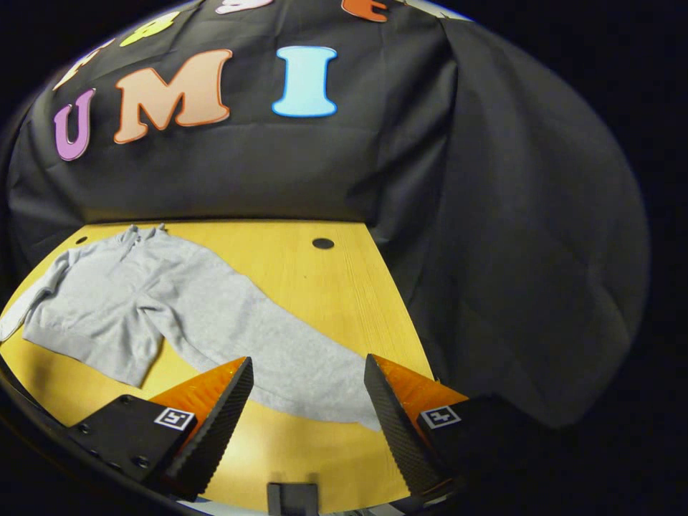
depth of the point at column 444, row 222 769 millimeters
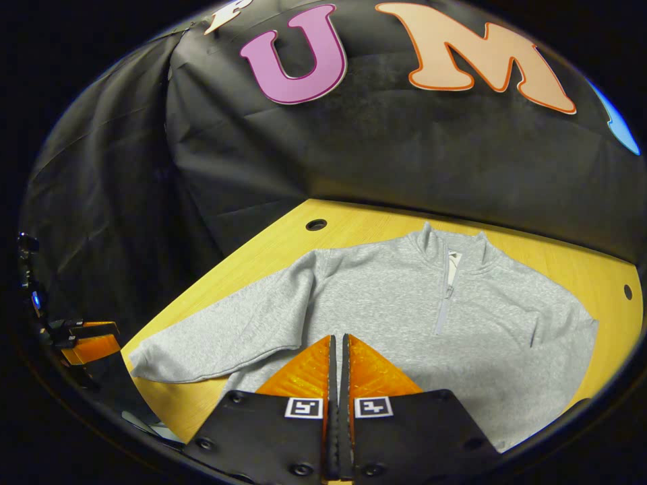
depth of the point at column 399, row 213 517 millimeters
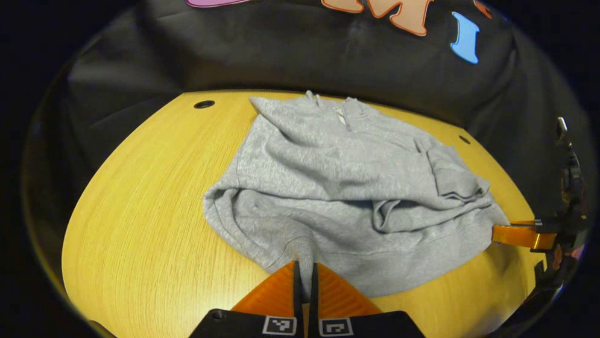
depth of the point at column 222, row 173 235 millimeters
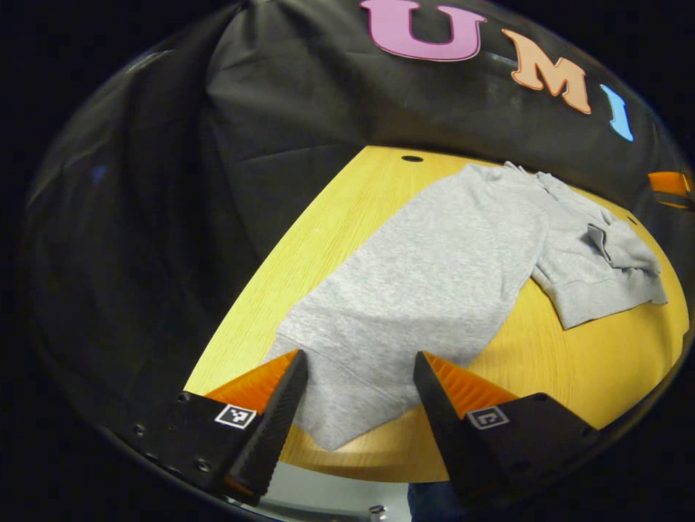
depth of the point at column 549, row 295 169 millimeters
